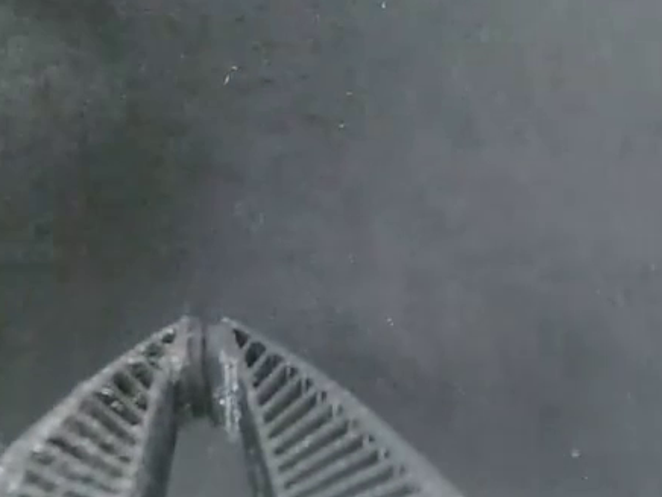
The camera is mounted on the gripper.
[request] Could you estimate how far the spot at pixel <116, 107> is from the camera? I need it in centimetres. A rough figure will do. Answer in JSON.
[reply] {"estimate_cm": 20}
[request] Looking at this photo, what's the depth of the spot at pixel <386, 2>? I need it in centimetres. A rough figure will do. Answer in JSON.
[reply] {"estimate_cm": 25}
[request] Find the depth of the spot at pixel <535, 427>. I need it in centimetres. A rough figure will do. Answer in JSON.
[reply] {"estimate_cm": 20}
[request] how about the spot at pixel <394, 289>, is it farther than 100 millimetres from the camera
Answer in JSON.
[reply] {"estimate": true}
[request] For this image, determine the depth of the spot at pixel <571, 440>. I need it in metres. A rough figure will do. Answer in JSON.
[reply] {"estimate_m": 0.20}
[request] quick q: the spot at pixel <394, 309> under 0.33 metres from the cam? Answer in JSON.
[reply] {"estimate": true}
